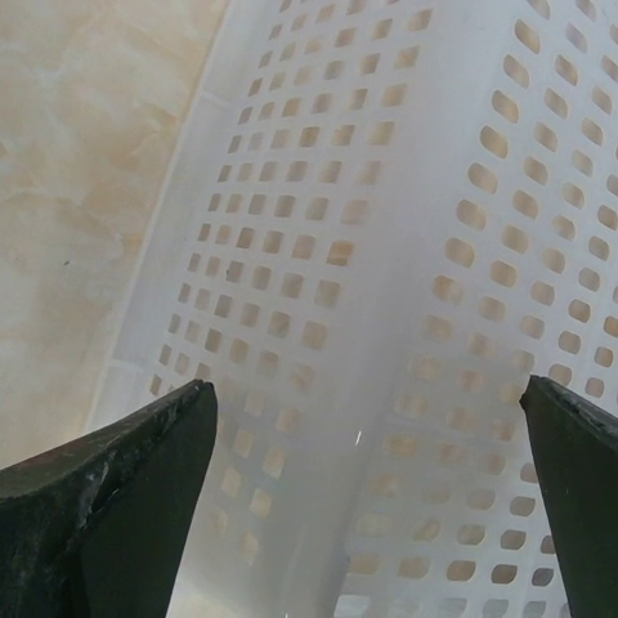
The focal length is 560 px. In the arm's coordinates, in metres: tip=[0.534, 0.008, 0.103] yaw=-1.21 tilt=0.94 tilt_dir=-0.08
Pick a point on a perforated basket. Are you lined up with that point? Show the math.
Perforated basket: at (500, 189)
Where the gripper would land if it went straight down: (370, 389)
Gap right in the picture ≈ 0.023 m
Gap up in the picture ≈ 0.051 m
Picture right, in the arm's axes = (cos(yaw), sin(yaw)) = (cos(-1.21), sin(-1.21)) = (0.353, -0.936)
Picture up, in the arm's axes = (-sin(yaw), cos(yaw)) = (0.936, 0.353)
Move = gap right × picture right + gap up × picture up = 0.023 × (0.353, -0.936) + 0.051 × (0.936, 0.353) = (0.056, -0.004) m
Goal = tip + move = (0.534, 0.008) + (0.056, -0.004) = (0.590, 0.004) m
Length of the move = √(0.056² + (-0.004)²) = 0.056 m
Lined up (within 0.02 m)? 0.056 ≥ 0.02, so no
